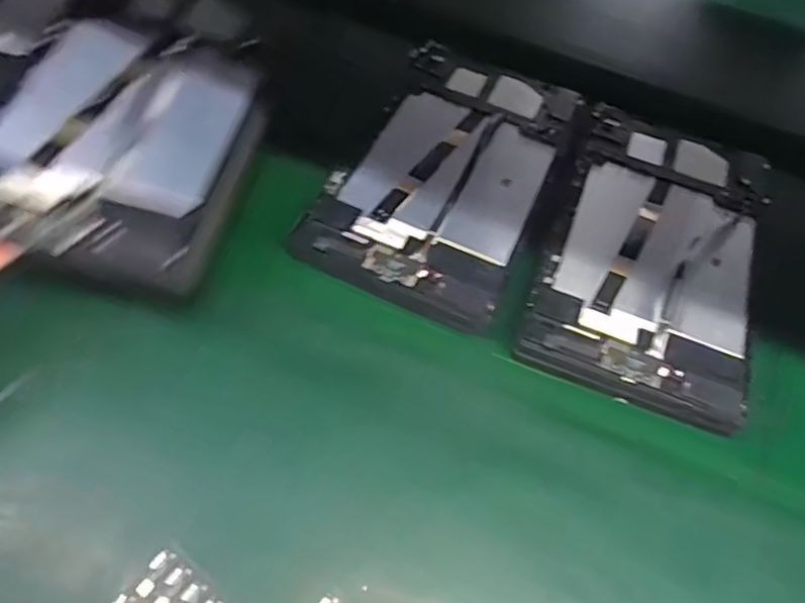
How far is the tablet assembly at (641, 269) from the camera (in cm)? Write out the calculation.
Edge pixels: (709, 143), (622, 402)
Actual size ≈ 20.1 cm
Apparent size = √((709 - 622)² + (402 - 143)²) = 273 px
Focal length ≈ 660 px
Distance from the camera = focal length · actual size / apparent size = 660 · 20.1 / 273 = 48.6 cm
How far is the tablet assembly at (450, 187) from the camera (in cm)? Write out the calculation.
Edge pixels: (487, 66), (381, 297)
Actual size ≈ 19.9 cm
Apparent size = √((487 - 381)² + (297 - 66)²) = 254 px
Distance from the camera = focal length · actual size / apparent size = 660 · 19.9 / 254 = 51.7 cm
